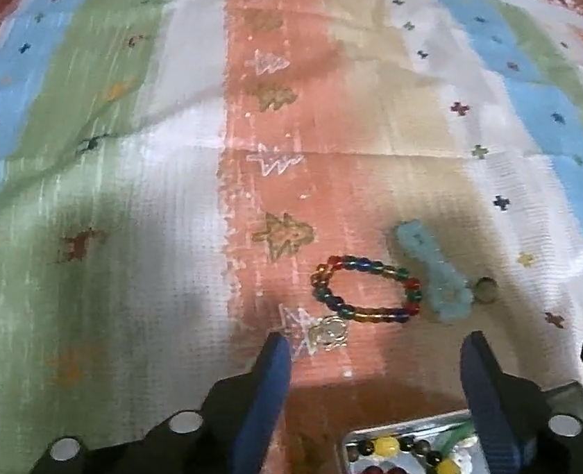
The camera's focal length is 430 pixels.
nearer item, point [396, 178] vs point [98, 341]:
point [98, 341]
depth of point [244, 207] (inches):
11.9
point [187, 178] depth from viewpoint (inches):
12.1
